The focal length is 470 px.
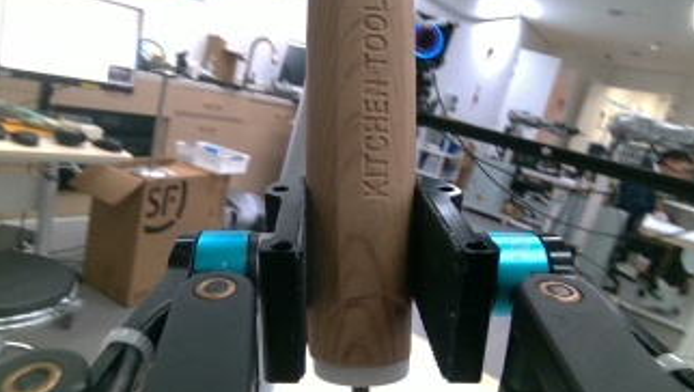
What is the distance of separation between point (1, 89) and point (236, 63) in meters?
1.777

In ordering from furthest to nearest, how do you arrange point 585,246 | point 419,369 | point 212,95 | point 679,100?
point 679,100 > point 585,246 > point 212,95 > point 419,369

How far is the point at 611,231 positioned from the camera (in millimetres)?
3127

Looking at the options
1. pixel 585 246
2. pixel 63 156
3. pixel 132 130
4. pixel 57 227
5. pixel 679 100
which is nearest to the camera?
pixel 63 156

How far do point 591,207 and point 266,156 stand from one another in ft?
7.237

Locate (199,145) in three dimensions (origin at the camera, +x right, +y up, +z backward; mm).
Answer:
(-671, 230, -2079)

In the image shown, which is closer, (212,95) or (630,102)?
(212,95)

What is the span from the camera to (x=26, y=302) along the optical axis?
3.075 ft

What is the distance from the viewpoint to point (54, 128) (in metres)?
1.437

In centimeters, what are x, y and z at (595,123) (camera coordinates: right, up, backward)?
(267.7, 78.2, -523.0)

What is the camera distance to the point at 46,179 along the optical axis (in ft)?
5.466

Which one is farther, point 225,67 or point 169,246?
point 225,67

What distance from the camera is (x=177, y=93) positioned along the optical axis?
2.681 meters

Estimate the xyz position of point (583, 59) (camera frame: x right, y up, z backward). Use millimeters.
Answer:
(2530, 1477, -5201)

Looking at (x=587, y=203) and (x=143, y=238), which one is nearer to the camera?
(x=143, y=238)

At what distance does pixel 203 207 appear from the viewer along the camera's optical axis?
1.981 metres

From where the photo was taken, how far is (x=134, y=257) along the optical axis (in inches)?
66.53

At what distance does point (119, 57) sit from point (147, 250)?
0.751 m

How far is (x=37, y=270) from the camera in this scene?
1066 mm

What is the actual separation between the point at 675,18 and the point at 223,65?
453.4cm

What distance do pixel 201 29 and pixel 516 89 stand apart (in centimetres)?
362.3

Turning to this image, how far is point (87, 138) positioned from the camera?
1481mm

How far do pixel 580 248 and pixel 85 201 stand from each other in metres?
3.061
